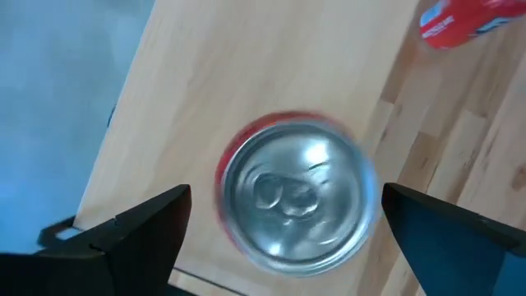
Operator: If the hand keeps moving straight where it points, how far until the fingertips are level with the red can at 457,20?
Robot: 0.224 m ahead.
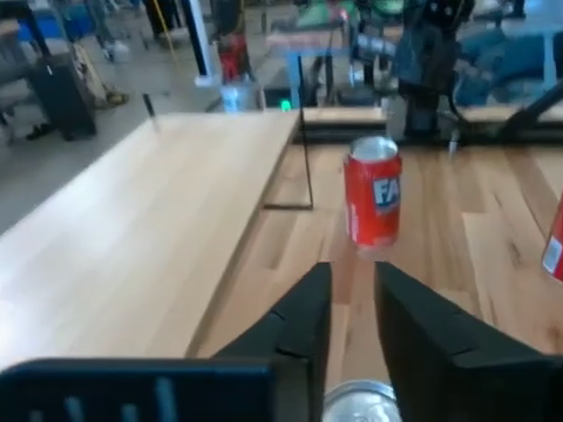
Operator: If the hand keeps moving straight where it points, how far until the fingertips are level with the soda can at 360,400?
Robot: 0.050 m ahead.
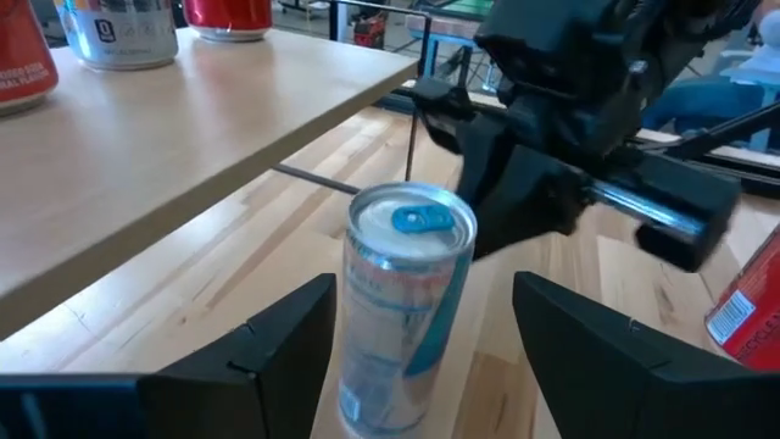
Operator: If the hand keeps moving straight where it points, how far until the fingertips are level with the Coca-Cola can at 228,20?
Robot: 0.232 m ahead.
